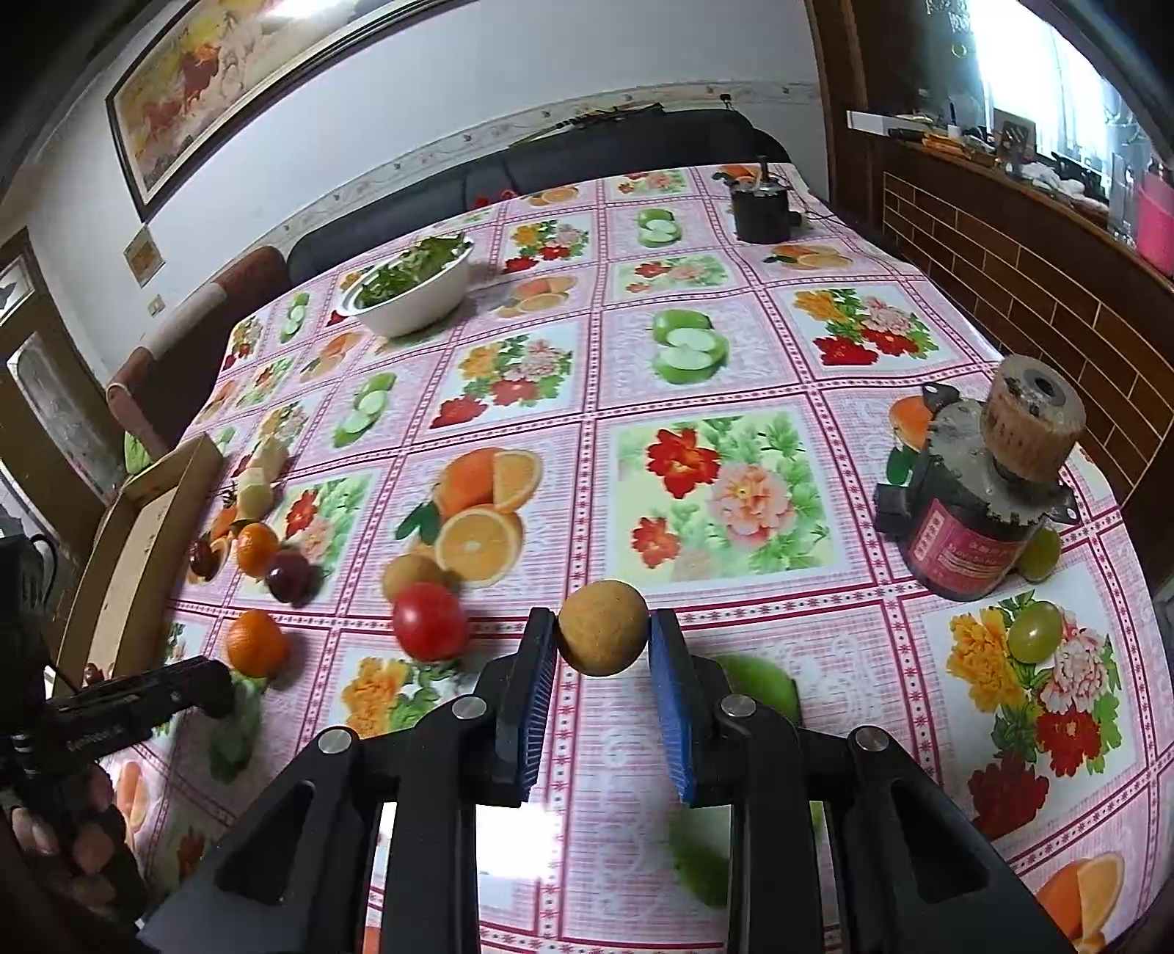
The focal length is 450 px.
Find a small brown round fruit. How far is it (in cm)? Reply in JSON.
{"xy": [601, 617], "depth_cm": 11.4}
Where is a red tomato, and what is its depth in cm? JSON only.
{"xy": [430, 624], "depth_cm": 15.2}
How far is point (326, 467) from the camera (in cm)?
28.4
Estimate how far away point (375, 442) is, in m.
0.28
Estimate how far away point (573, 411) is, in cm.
25.4
